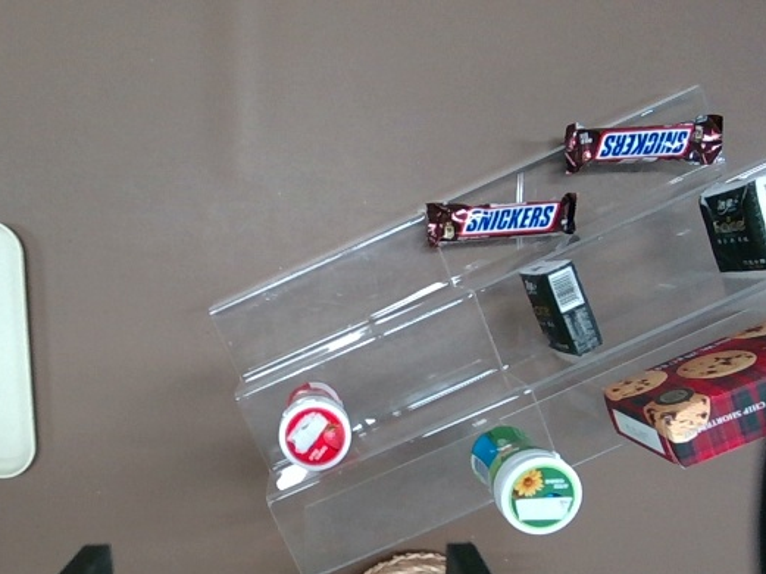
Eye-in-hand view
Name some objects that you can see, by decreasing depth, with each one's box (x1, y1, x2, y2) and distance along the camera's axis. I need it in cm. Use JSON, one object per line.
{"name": "chocolate candy bar", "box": [426, 193, 576, 247], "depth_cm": 51.9}
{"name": "small black box", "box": [520, 261, 603, 356], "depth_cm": 44.2}
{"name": "white round container", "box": [278, 383, 353, 471], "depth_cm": 40.0}
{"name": "white round container", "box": [472, 427, 582, 534], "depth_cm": 34.8}

